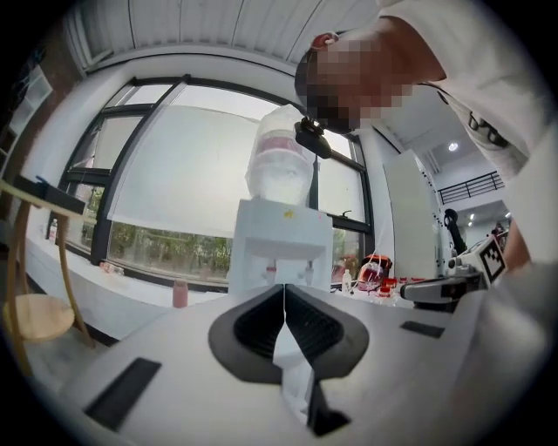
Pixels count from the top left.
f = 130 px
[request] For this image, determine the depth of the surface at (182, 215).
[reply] About 811 mm.
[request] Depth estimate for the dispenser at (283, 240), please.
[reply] About 329 mm.
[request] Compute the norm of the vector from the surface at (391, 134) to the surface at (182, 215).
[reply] About 3081 mm.
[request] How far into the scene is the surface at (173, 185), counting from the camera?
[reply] About 806 mm.
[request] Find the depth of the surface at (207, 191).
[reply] About 902 mm.
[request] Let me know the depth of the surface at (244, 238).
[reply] About 297 mm.
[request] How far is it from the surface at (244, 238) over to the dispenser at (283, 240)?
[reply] About 97 mm.
